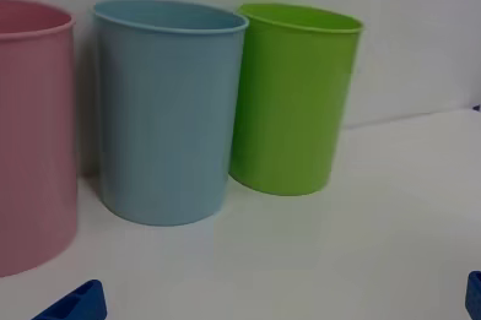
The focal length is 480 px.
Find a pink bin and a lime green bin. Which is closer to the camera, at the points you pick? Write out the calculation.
Pink bin: pixel (28, 126), depth ≈ 39.8 cm
Lime green bin: pixel (296, 97), depth ≈ 58.0 cm
Depths: 39.8 < 58.0
Answer: pink bin
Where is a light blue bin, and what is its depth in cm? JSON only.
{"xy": [167, 109], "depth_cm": 48.2}
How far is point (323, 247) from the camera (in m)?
0.550
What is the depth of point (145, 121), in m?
0.487
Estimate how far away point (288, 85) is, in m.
0.573
